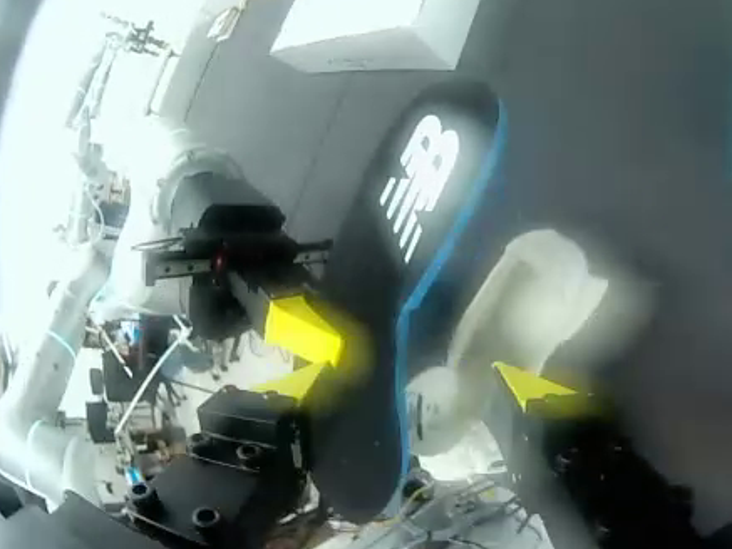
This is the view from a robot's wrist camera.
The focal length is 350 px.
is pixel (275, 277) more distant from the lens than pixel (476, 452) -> No.
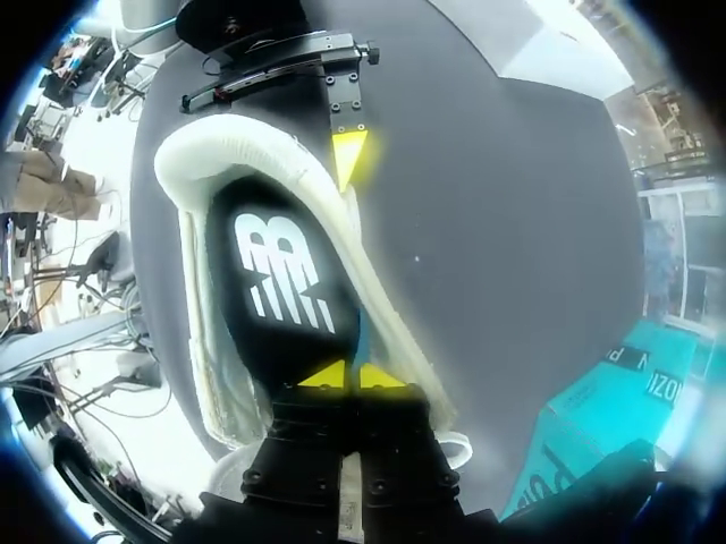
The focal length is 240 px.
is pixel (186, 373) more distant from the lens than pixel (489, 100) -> Yes.
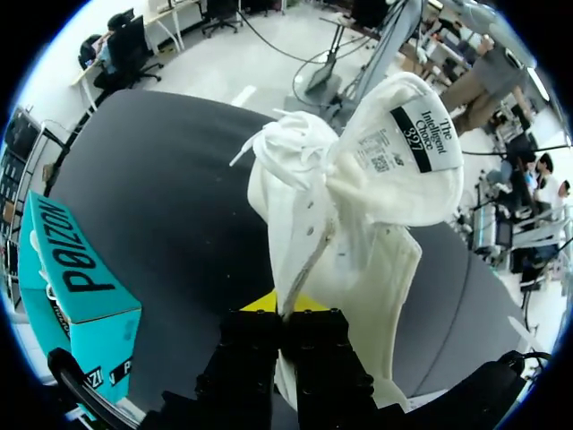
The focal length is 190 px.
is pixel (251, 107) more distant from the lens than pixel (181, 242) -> Yes.
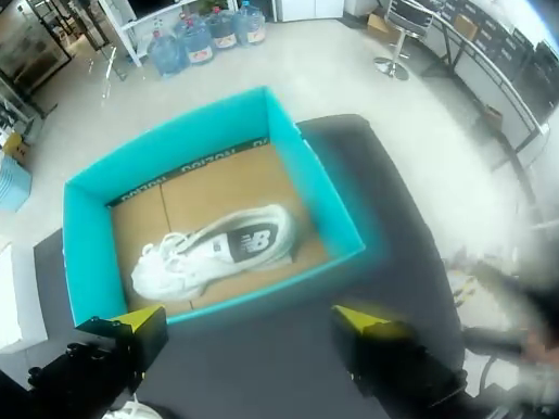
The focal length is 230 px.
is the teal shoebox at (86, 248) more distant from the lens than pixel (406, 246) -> No.
